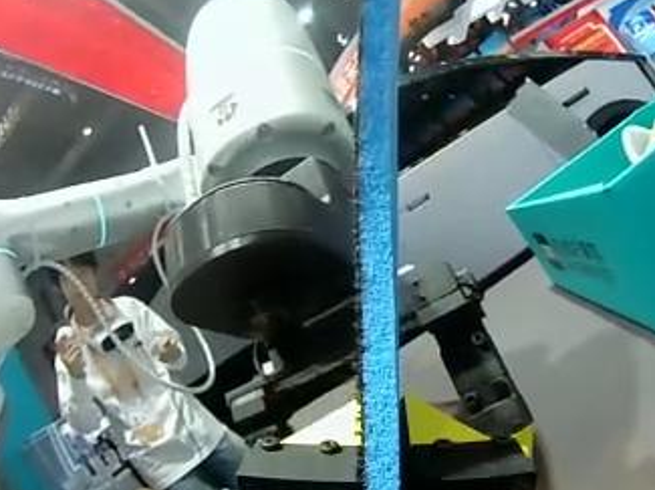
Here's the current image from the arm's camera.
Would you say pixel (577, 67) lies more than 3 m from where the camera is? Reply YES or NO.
NO
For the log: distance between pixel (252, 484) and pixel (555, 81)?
About 2.85 m apart.
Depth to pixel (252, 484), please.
About 0.07 m.
